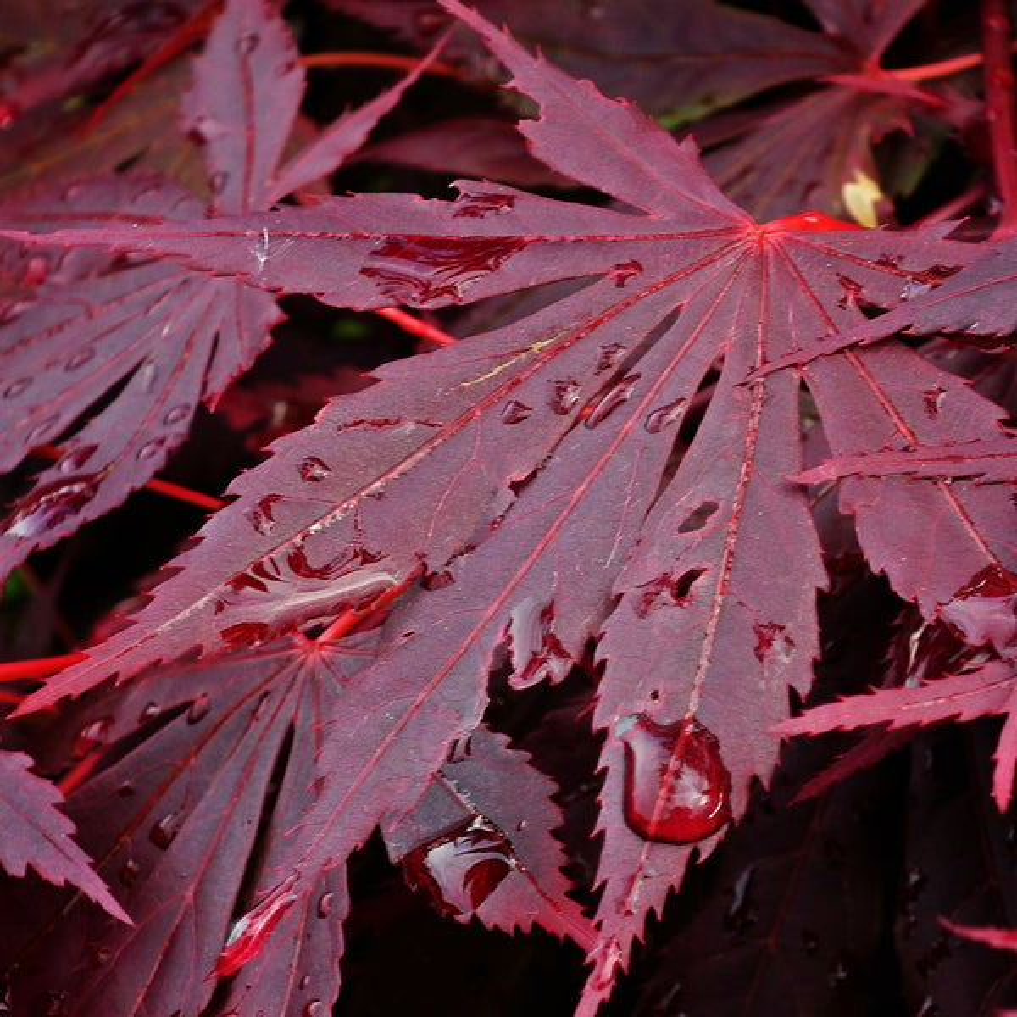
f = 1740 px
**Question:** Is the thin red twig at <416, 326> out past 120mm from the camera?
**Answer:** yes

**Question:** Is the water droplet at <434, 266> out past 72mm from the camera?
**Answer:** yes

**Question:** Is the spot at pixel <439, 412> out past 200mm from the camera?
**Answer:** no

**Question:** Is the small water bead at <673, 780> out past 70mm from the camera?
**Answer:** yes

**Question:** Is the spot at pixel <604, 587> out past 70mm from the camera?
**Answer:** yes

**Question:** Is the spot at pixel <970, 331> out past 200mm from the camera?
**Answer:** no

